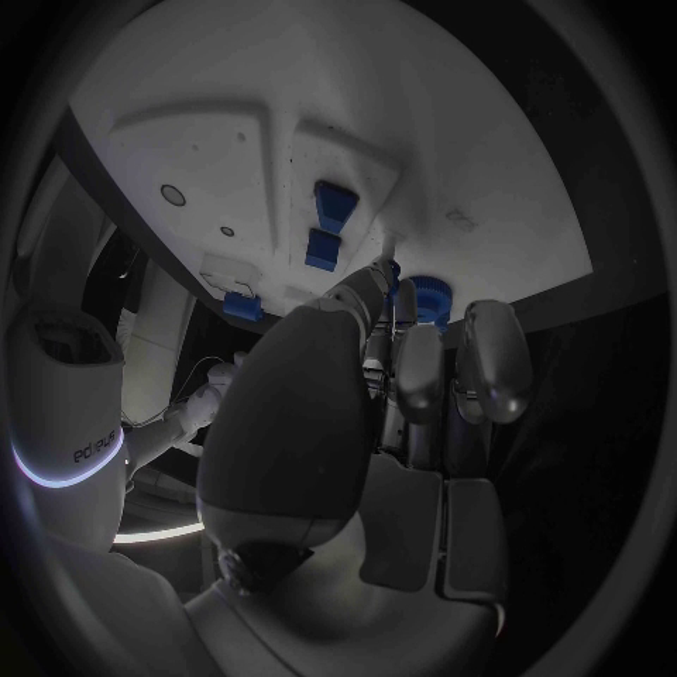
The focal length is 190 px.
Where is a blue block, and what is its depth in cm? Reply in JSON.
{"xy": [334, 205], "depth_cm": 8.6}
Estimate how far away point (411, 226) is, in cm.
11.1
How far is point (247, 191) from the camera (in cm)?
9.3
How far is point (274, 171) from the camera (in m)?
0.090
